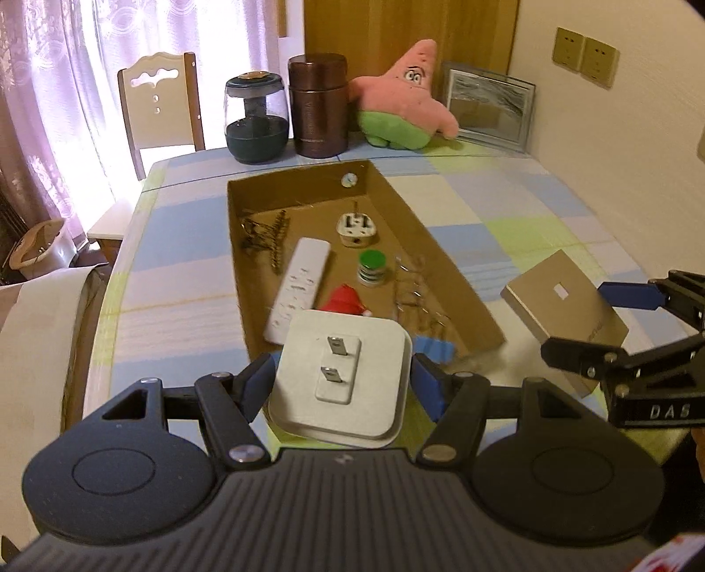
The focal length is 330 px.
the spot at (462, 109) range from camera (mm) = 636
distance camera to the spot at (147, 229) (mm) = 452
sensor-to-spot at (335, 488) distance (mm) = 51
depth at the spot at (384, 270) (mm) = 373
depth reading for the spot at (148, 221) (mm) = 466
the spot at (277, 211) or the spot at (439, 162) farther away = spot at (439, 162)
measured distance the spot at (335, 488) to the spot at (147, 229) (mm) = 520
